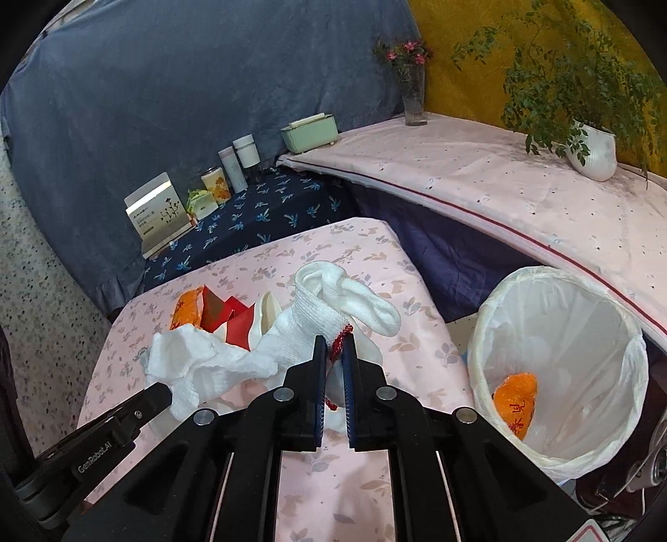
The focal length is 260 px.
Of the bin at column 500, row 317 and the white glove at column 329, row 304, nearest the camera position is the white glove.
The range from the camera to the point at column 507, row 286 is 260 millimetres.
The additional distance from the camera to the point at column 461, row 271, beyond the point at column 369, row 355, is 534 millimetres.
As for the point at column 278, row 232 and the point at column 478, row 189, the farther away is the point at column 278, row 232.
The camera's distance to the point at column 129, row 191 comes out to 710 millimetres.
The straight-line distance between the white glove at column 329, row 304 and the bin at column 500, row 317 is 241 millimetres.
